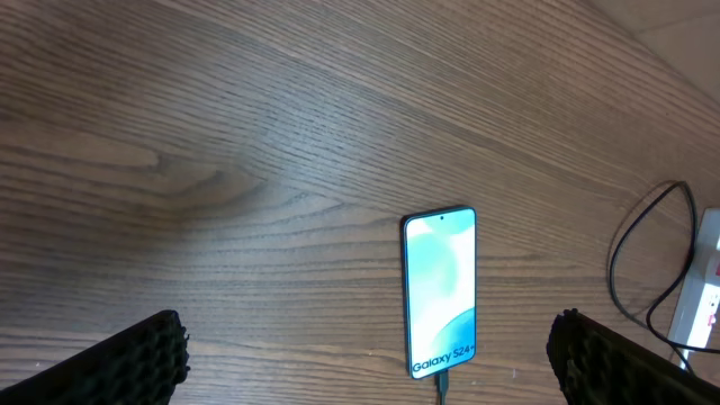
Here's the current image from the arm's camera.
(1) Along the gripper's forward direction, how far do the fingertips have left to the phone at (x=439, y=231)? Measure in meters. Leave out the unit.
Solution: 0.204
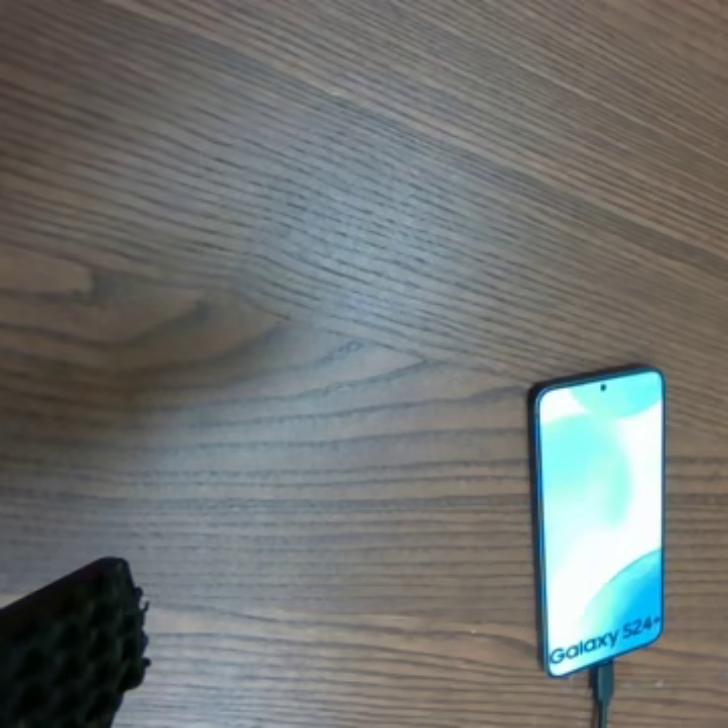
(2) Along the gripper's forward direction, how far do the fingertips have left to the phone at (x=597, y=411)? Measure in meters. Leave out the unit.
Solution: 0.205
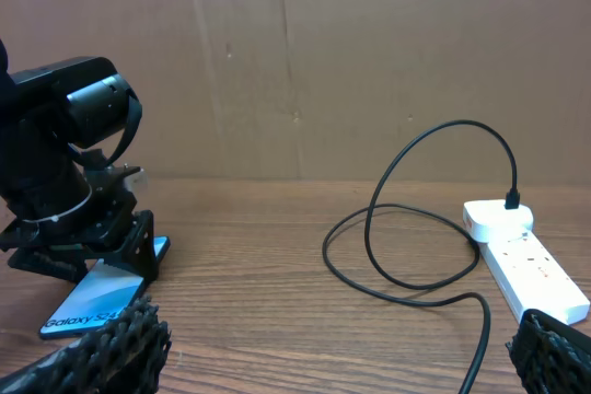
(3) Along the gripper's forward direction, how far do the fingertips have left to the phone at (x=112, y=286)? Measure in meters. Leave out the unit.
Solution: 0.234
